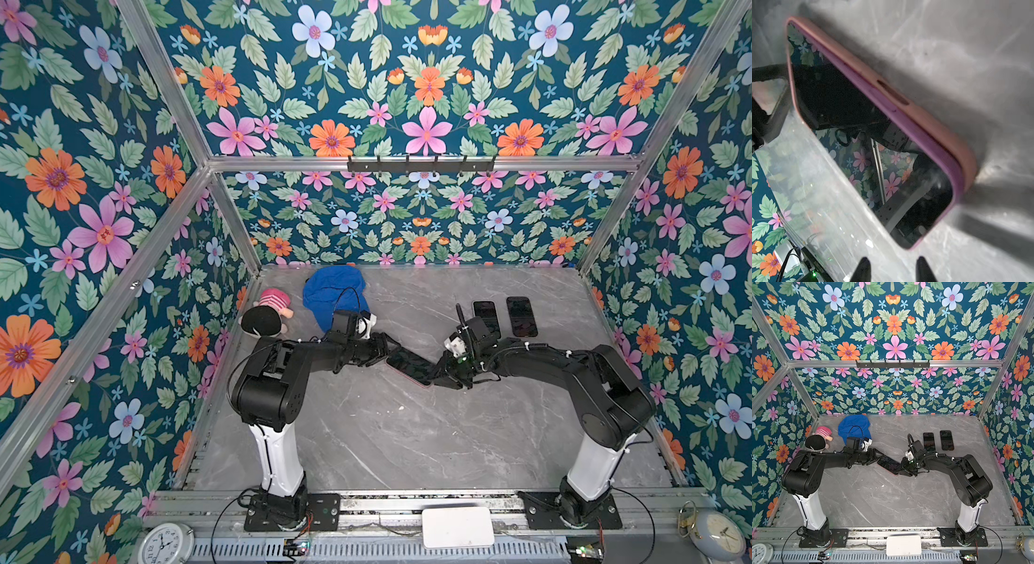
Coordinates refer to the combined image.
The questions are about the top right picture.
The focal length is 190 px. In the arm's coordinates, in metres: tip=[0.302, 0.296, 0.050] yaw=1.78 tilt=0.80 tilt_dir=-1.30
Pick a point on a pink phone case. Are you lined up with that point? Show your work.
Pink phone case: pixel (915, 114)
Where the gripper would land if lowered vertically: (928, 225)
Error right in the picture ~ -0.008 m
Error up in the picture ~ 0.068 m
Picture right, in the arm's axes = (cos(yaw), sin(yaw)) = (cos(1.78), sin(1.78)) = (-0.208, 0.978)
Picture up, in the arm's axes = (-sin(yaw), cos(yaw)) = (-0.978, -0.208)
Move = error right * picture right + error up * picture up = -0.008 * (-0.208, 0.978) + 0.068 * (-0.978, -0.208) = (-0.065, -0.022) m
Goal = tip + move = (0.302, 0.296) + (-0.065, -0.022) = (0.237, 0.274) m
Distance to move = sqrt((-0.065)**2 + (-0.022)**2) = 0.069 m
Lined up (within 0.02 m)? 0.069 >= 0.02, so no
